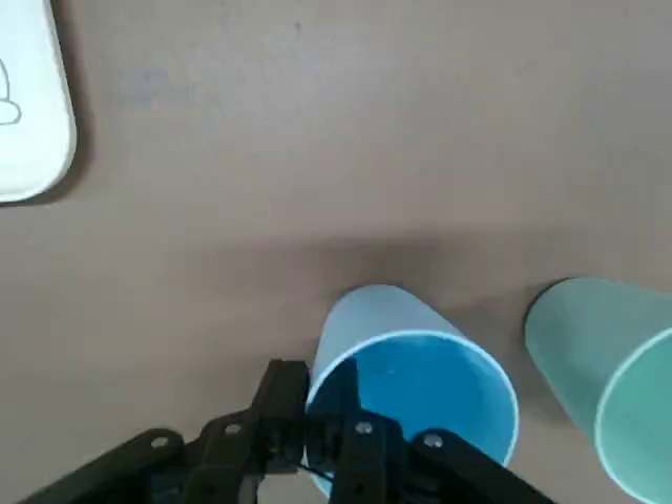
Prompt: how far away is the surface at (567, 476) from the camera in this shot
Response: 24.0 cm

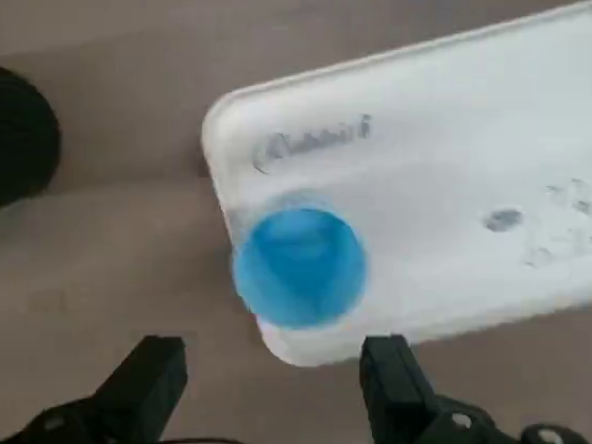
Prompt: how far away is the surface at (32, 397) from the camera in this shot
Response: 35.2 cm

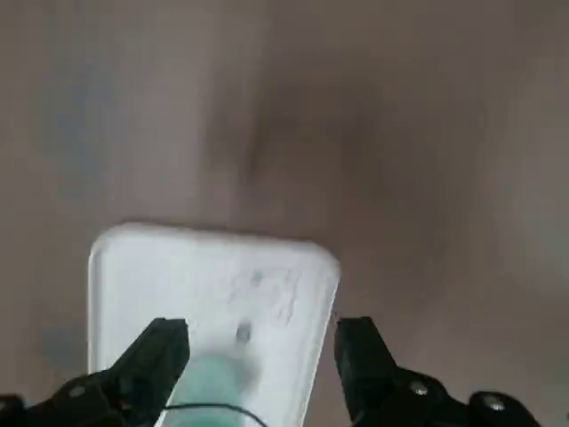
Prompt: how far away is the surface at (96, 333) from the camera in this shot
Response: 32.0 cm

